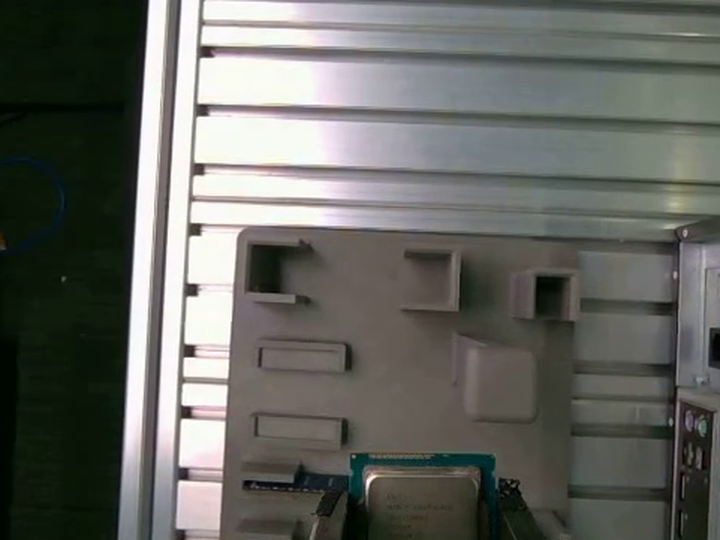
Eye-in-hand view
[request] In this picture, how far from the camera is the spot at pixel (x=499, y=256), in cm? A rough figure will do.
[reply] 37 centimeters
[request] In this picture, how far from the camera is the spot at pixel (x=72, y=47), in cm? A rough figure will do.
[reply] 132 centimeters
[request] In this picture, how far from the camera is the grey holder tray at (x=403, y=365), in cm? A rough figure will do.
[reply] 37 centimeters
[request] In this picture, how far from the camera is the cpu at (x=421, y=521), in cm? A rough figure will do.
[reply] 14 centimeters
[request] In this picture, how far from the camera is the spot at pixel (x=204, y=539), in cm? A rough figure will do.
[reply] 38 centimeters
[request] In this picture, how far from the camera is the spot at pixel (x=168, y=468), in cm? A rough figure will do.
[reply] 39 centimeters
